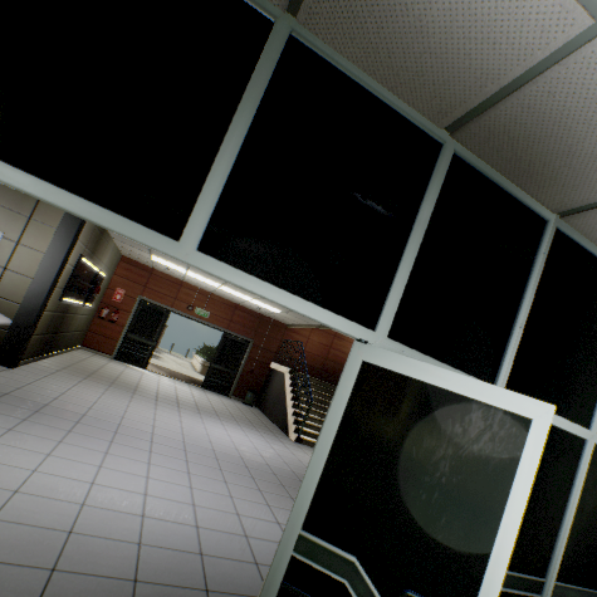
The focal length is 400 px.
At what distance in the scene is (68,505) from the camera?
11.2 feet

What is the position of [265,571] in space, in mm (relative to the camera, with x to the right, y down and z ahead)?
(-278, 2388, 3320)

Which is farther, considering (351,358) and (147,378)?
(147,378)

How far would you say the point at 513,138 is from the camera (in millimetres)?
2171

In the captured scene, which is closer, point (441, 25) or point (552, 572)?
point (441, 25)

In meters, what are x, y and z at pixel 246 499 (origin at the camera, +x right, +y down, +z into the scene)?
(-0.63, 2.55, 4.91)

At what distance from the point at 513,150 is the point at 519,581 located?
2742 mm

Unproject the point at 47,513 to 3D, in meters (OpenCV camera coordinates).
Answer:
(-1.94, 1.70, 3.19)

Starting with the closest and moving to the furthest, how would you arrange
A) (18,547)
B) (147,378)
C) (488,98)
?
(488,98)
(18,547)
(147,378)

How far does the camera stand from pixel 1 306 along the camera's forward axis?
25.0 feet

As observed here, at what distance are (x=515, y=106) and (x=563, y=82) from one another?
24 cm

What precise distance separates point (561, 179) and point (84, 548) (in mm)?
3988

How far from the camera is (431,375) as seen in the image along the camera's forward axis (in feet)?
6.40

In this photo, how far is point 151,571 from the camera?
9.32ft

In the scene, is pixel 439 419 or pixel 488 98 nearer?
pixel 439 419

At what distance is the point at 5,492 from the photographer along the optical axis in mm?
3325

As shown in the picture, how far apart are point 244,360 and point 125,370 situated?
4118 mm

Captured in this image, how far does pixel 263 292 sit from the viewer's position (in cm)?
198

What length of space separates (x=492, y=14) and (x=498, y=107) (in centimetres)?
48

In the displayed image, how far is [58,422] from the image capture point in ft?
17.9

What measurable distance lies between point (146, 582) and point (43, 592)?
617mm

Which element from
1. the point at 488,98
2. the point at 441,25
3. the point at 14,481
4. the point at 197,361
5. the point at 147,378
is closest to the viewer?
the point at 441,25

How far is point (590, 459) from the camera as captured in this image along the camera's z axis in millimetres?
2650
